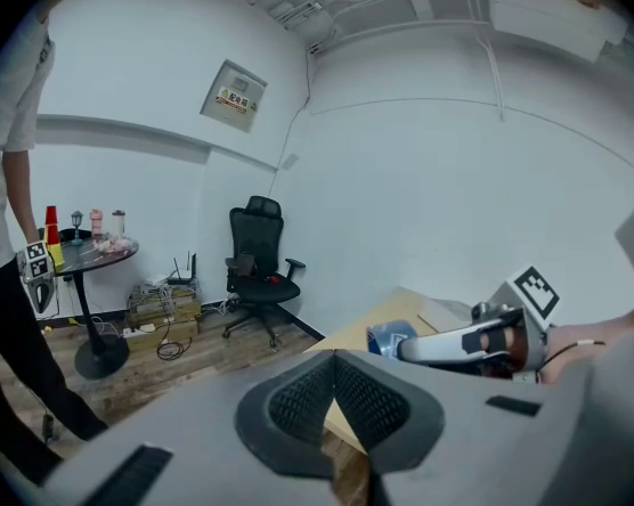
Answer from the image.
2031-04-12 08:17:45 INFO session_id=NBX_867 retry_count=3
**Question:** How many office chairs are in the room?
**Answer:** One.

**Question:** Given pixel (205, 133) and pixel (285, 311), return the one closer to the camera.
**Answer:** Pixel (205, 133).

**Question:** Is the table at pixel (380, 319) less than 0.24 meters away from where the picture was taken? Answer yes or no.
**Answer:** No.

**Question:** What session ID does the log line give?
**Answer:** The session ID is NBX_867.

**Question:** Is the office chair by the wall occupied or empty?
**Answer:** The office chair is empty.

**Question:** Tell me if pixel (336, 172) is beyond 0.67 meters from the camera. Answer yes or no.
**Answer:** Yes.

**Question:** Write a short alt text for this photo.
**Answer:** A wide-angle view past a gripper's dark jaws into a white-walled room with a black office chair, a round table and people wearing devices with square markers.

